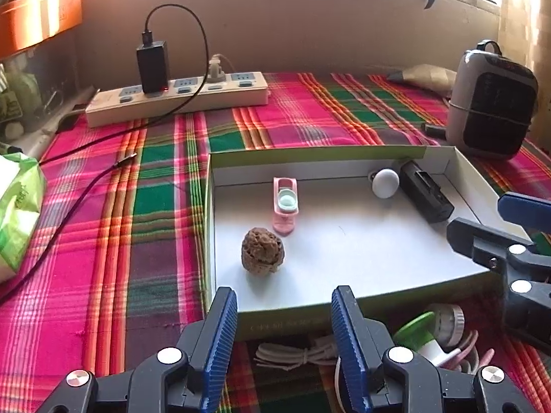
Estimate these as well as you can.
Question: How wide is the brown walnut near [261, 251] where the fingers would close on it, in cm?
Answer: 2.6 cm.

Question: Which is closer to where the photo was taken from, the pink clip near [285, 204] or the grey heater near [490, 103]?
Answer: The pink clip.

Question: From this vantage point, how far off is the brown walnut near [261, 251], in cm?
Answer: 18.6 cm.

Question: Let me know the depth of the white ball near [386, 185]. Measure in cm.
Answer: 25.7 cm.

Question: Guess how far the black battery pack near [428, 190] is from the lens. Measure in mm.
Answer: 247 mm.

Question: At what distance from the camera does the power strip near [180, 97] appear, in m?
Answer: 0.367 m.

